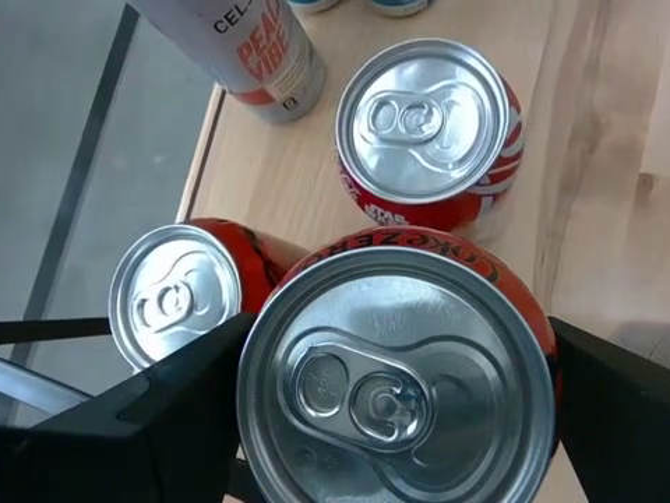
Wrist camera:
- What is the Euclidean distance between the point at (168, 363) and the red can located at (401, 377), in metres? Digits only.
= 0.040
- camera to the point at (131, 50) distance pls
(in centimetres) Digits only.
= 152.4
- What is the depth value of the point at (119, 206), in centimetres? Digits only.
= 145.6
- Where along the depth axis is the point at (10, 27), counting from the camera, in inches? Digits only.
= 67.2
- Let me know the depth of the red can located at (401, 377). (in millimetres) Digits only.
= 75
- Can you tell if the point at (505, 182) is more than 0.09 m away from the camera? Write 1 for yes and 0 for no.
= 1
